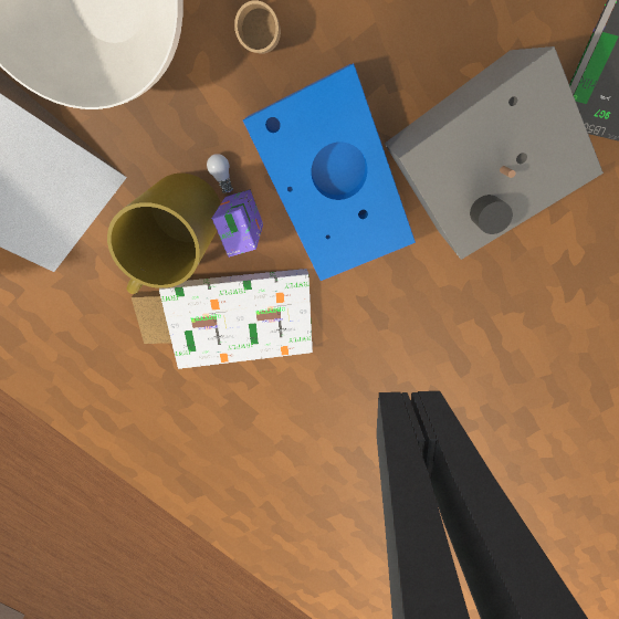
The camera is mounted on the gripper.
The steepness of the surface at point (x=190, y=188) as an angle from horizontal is 90°.
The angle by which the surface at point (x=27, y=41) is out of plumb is 33°.
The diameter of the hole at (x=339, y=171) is 5 centimetres.
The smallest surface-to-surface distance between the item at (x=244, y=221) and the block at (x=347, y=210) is 3 centimetres.
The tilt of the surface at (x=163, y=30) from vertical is 47°.
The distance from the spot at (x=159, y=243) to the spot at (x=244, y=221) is 11 centimetres.
